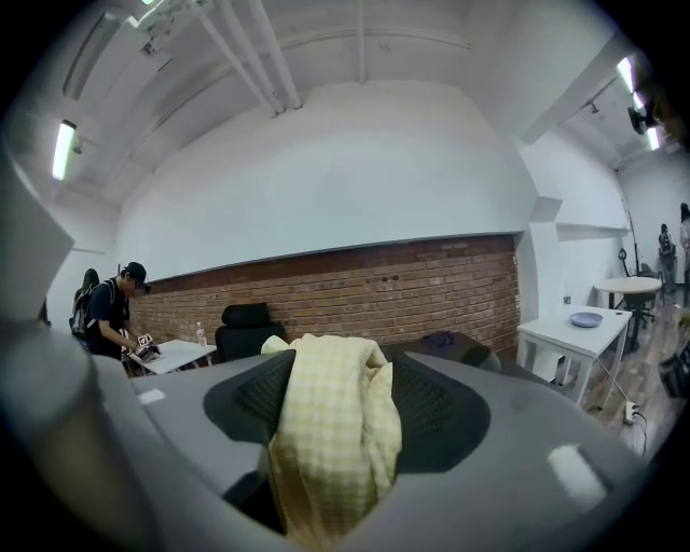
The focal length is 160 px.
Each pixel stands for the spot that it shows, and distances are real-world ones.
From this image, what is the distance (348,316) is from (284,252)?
61.9 centimetres

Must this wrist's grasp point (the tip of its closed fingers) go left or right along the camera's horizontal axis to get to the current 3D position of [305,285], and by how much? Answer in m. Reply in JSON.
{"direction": "left", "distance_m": 0.278}

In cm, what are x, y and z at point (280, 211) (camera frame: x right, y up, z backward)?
(-44.9, 42.9, -105.2)

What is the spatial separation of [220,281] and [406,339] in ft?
5.21

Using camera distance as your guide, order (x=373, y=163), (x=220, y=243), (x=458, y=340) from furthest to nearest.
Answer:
1. (x=220, y=243)
2. (x=373, y=163)
3. (x=458, y=340)

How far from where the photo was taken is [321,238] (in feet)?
3.36

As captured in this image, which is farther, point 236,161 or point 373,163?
point 236,161

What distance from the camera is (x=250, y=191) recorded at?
42.58 inches

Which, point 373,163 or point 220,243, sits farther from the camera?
point 220,243

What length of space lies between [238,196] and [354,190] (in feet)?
2.99

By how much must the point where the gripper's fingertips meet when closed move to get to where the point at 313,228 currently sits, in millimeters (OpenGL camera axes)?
(-203, 349, -922)

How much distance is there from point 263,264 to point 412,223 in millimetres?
1109

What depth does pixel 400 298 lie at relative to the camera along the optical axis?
108.0 centimetres

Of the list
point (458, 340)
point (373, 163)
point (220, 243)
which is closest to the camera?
point (458, 340)

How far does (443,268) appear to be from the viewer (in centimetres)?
105.5

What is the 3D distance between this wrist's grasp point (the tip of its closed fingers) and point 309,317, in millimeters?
1090

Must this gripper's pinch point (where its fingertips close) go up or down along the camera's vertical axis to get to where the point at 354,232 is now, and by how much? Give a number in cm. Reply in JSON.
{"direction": "up", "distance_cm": 31.2}

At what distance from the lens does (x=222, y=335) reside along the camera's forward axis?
990 mm

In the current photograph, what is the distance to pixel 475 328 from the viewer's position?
3.318 feet

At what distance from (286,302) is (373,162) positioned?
1.19 m

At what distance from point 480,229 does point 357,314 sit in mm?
1058

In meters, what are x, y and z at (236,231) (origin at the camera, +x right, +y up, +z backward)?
(-0.824, 0.320, -1.082)

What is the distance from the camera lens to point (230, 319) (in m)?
1.00

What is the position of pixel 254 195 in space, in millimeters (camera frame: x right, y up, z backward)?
(-686, 591, -1076)

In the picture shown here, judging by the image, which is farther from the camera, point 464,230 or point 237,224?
point 237,224

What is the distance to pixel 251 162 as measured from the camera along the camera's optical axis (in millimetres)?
1093

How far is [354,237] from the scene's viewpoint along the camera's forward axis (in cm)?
100.6
